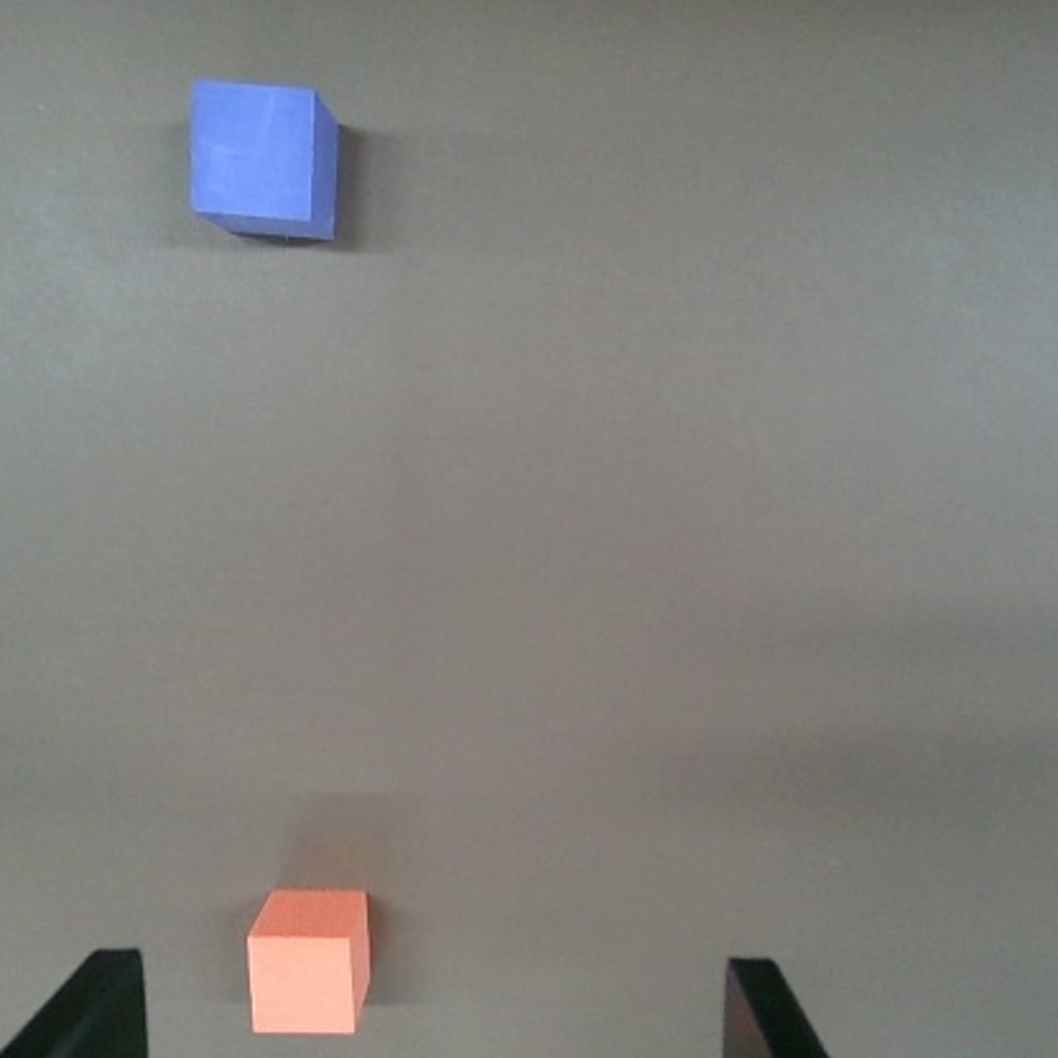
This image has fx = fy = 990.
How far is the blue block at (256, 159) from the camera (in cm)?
48.8
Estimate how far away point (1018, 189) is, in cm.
53.0
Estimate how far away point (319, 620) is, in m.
0.586
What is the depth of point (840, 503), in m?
0.568
